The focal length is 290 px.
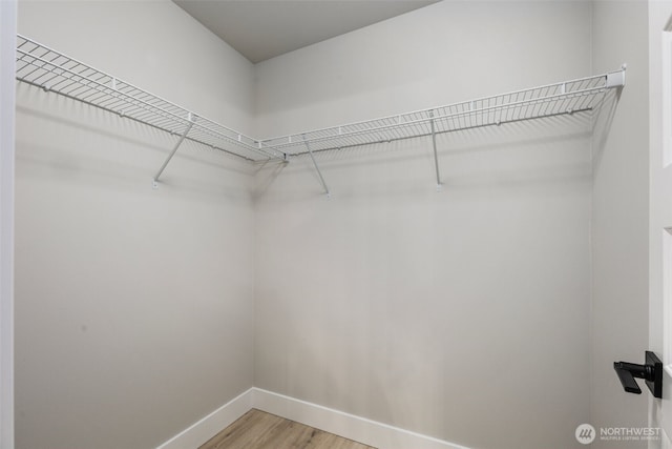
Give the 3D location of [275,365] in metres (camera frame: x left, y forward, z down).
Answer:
(0.42, 2.05, 0.98)

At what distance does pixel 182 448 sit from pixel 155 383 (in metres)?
0.43

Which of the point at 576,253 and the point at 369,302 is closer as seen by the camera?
the point at 576,253

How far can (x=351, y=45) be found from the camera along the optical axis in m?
1.86

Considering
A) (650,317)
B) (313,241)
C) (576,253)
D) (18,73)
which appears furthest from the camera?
(313,241)

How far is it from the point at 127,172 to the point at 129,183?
0.05 metres

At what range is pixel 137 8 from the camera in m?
1.46

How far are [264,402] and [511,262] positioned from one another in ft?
6.02

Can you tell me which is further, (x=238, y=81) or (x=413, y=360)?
(x=238, y=81)

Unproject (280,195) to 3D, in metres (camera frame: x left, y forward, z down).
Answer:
(0.39, 2.07, -0.21)

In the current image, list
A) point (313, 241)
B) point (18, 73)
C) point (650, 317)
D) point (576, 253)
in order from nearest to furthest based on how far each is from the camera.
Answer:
point (650, 317) < point (18, 73) < point (576, 253) < point (313, 241)

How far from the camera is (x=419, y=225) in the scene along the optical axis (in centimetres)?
164

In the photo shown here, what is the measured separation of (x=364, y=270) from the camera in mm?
1786

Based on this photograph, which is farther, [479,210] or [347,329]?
[347,329]

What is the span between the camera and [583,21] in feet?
4.33

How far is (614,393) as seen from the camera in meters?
1.04

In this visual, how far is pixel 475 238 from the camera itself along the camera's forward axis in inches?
59.7

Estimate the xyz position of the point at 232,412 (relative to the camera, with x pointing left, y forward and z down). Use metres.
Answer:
(0.67, 1.92, 1.23)

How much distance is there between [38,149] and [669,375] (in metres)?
1.96

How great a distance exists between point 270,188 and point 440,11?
148 cm

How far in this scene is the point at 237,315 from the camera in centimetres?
201

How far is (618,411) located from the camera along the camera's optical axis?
3.24ft

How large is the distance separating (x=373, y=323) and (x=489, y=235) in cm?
82
